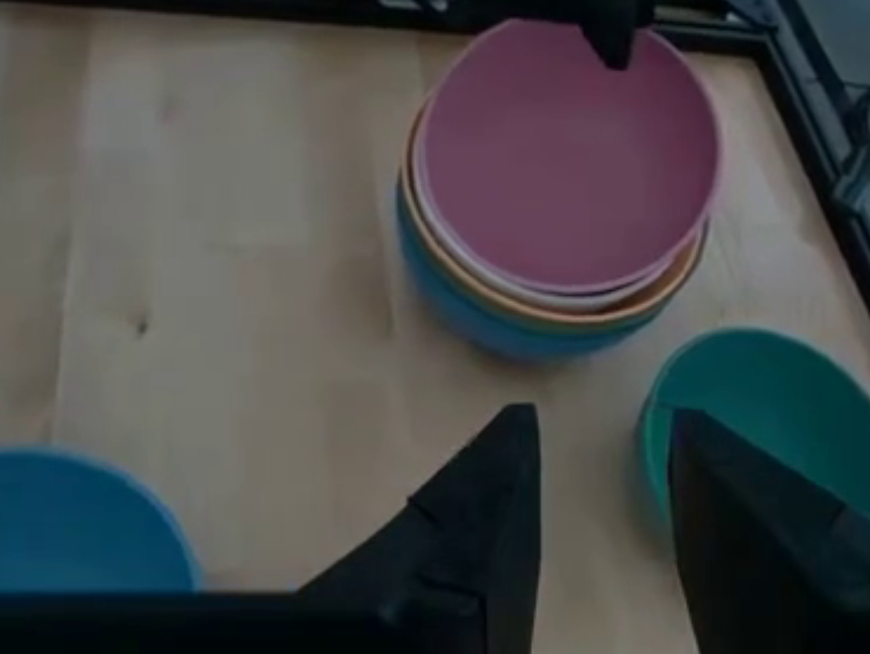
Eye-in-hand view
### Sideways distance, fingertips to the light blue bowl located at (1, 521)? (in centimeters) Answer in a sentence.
The left/right displacement of the light blue bowl located at (1, 521) relative to the tool tip is 22.2 centimeters to the left.

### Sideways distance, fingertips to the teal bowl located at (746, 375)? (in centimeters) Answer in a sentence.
The left/right displacement of the teal bowl located at (746, 375) relative to the tool tip is 12.0 centimeters to the right.

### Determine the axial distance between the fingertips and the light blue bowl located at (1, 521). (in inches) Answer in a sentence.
Looking down the gripper's axis, the fingertips are behind the light blue bowl located at (1, 521) by 6.4 inches.

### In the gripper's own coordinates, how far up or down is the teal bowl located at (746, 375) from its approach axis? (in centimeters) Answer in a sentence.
In gripper coordinates, the vertical correction needed to align with the teal bowl located at (746, 375) is 13.7 centimeters down.

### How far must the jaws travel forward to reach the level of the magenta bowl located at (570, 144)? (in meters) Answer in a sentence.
Measured along the approach axis, the fingertips are short of the magenta bowl located at (570, 144) by 0.324 meters.

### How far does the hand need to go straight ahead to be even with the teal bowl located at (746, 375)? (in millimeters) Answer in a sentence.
Depth-wise, along the approach, the teal bowl located at (746, 375) lies in front of the fingers by 308 millimeters.

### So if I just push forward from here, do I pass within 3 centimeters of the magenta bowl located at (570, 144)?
yes

